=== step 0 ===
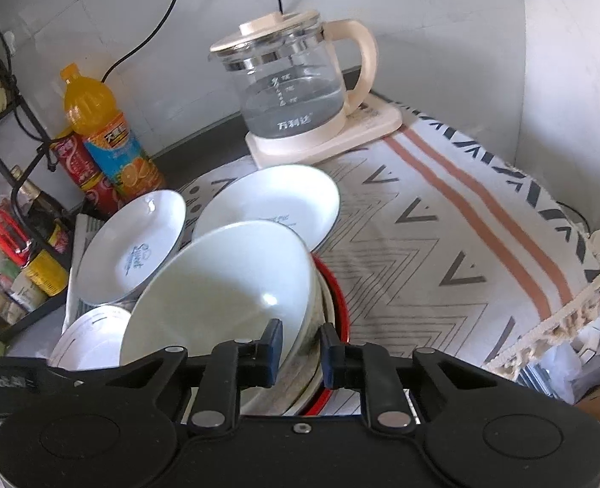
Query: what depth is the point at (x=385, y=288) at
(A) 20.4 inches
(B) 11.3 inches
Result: B
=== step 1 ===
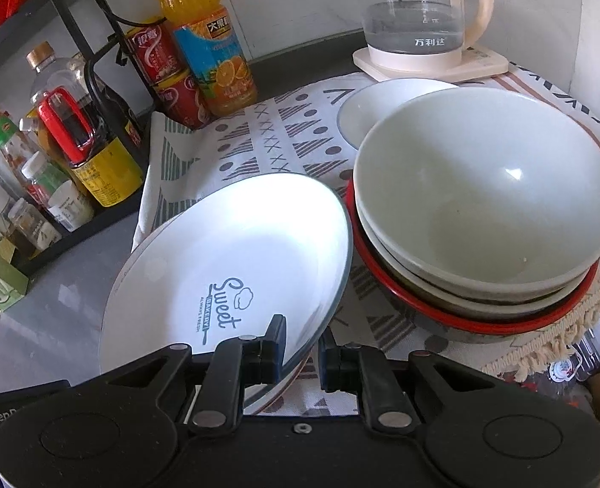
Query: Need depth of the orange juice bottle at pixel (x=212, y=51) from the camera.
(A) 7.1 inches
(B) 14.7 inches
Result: B
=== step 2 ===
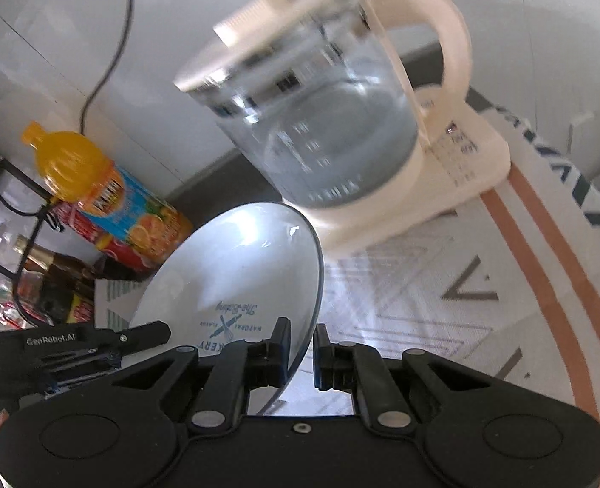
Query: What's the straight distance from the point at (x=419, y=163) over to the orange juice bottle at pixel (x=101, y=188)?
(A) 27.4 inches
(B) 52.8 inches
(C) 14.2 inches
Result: C
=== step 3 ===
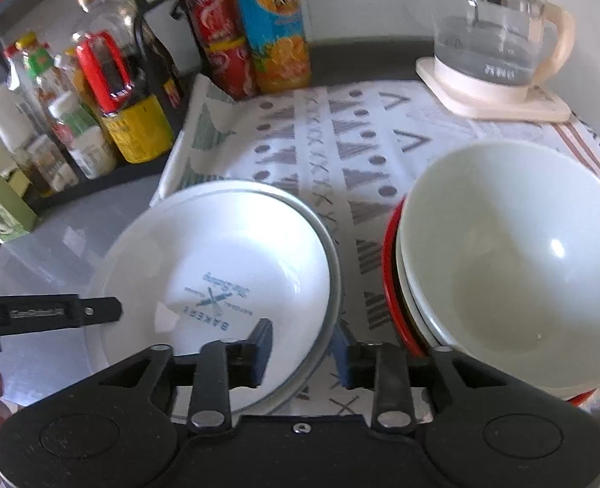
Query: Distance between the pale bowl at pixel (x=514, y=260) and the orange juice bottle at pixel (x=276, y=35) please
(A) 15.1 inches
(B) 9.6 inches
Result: A
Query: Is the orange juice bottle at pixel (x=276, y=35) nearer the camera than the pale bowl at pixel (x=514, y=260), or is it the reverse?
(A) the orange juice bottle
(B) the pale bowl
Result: B
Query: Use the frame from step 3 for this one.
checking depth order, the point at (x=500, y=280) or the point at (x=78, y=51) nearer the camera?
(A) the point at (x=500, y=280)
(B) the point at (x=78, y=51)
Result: A
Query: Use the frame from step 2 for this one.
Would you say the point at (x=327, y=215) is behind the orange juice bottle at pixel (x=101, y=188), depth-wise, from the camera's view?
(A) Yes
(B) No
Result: B
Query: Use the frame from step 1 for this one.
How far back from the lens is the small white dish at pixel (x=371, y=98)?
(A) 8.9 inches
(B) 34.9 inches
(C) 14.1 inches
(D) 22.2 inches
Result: C
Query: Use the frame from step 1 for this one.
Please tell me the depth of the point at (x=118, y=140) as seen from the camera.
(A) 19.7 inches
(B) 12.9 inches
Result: B
